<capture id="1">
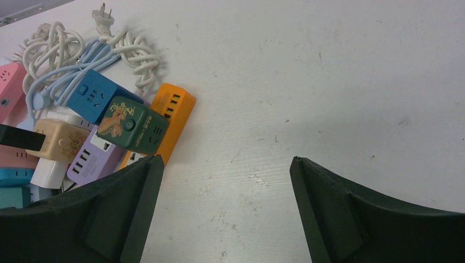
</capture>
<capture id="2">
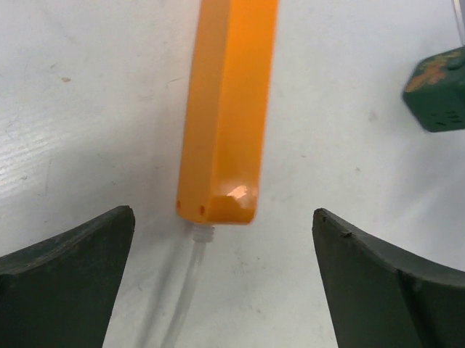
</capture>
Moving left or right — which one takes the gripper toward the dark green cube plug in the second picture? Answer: right
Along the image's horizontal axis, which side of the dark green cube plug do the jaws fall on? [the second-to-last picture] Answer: right
